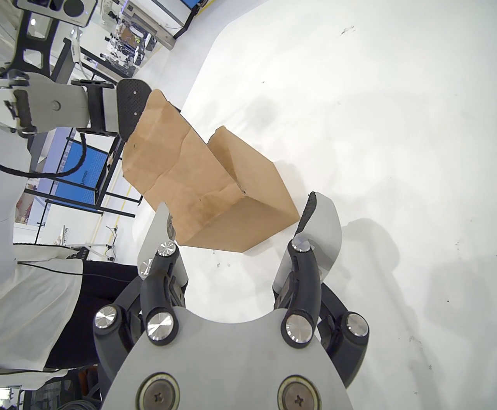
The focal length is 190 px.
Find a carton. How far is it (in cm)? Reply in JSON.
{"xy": [216, 193], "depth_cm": 12.6}
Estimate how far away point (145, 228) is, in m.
0.44
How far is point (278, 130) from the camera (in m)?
0.23
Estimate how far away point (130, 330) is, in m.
0.07
